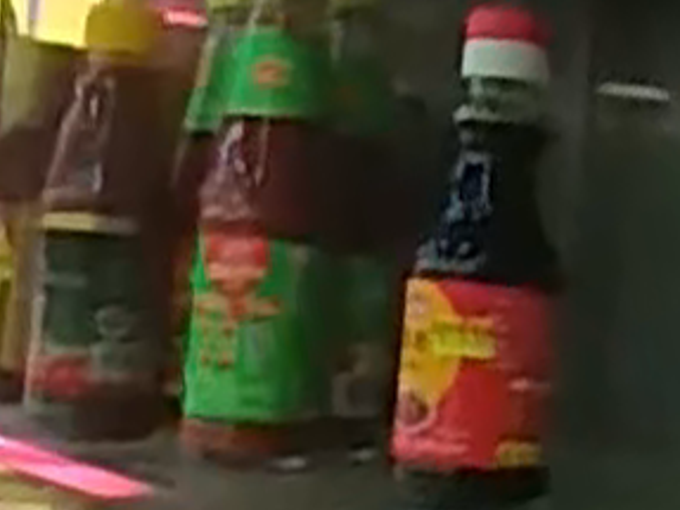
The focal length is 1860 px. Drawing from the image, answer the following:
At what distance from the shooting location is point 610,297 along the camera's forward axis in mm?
1115

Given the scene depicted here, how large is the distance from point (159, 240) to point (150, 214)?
0.011 meters

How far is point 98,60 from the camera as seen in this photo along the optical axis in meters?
0.795

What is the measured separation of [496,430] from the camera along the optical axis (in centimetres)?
59.8

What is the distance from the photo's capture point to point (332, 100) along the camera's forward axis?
0.717 m

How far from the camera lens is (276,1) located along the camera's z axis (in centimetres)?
72.4

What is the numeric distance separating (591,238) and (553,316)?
459mm

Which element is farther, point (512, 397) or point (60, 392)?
point (60, 392)

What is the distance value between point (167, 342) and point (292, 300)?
83mm

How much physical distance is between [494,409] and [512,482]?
1.04 inches

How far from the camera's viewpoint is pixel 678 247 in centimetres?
109.0

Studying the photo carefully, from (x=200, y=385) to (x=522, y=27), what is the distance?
184 mm

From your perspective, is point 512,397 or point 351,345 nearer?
point 512,397

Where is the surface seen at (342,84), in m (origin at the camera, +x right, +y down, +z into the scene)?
(0.001, -0.066, 0.720)

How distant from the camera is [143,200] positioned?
29.18 inches

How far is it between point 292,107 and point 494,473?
0.180 meters

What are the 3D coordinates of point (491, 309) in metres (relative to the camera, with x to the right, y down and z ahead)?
(0.048, 0.017, 0.594)

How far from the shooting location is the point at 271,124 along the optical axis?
2.323ft

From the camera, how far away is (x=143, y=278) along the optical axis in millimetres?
758

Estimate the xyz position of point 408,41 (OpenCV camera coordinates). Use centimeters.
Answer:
(2.6, -8.2, 71.3)
